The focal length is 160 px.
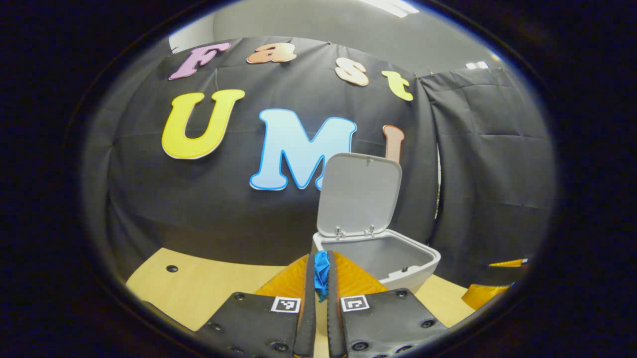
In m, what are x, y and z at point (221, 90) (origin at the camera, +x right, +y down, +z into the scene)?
(-0.400, -0.437, 0.467)

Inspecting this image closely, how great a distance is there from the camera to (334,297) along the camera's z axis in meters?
0.068

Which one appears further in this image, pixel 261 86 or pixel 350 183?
pixel 261 86

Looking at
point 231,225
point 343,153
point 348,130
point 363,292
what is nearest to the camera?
point 363,292

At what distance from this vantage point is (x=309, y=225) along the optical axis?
589mm

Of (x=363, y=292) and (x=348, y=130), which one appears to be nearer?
(x=363, y=292)

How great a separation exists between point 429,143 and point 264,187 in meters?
1.029

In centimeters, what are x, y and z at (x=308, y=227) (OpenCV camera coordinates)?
(-3.4, 19.4, 58.7)

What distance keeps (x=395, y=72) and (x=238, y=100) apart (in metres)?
1.120

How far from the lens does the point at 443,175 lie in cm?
80.7

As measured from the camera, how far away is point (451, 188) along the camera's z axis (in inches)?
28.94

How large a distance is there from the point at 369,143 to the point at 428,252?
0.604m

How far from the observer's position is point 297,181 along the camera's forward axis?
56.2 cm

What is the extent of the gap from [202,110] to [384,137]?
866 millimetres

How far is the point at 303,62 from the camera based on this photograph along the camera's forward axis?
585 millimetres

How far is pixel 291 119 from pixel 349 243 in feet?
1.675

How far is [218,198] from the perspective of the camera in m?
0.489

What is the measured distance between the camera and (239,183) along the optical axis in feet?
1.670

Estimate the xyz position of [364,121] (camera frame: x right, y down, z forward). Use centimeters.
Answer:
(23.1, -34.2, 69.9)

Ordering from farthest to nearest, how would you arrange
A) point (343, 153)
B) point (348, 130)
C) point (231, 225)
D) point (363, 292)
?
point (348, 130) > point (231, 225) > point (343, 153) > point (363, 292)

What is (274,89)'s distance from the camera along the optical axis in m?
0.549

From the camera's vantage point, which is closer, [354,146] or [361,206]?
[361,206]

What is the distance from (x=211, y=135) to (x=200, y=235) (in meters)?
0.437
